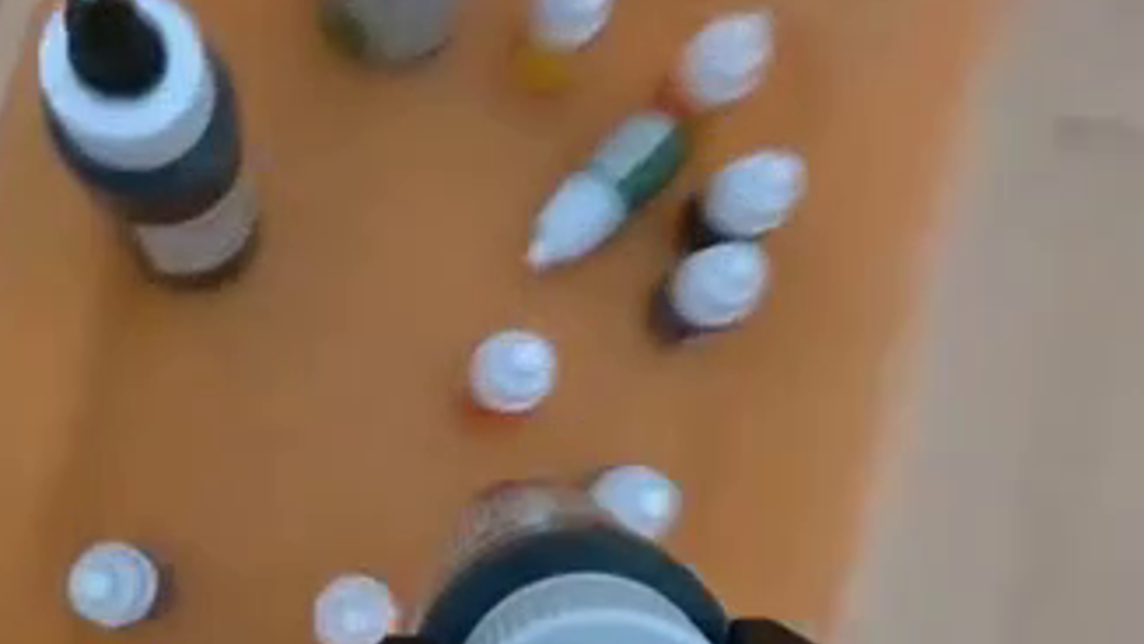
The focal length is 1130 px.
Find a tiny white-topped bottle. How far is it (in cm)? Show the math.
Location: (117, 582)
Edges: (68, 586), (166, 586)
Size in pixels = 166 - 68 = 98 px
Actual size: about 2.1 cm
Depth = focal length * actual size / size in pixels = 1130 * 2.1 / 98 = 24.2 cm
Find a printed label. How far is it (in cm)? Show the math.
Location: (187, 250)
Edges: (150, 259), (257, 207)
Size in pixels = sqrt((257 - 150)^2 + (259 - 207)^2) = 119 px
Actual size: about 2.5 cm
Depth = focal length * actual size / size in pixels = 1130 * 2.5 / 119 = 23.7 cm
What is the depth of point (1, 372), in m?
0.268
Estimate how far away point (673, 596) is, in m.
0.100
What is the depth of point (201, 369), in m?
0.273
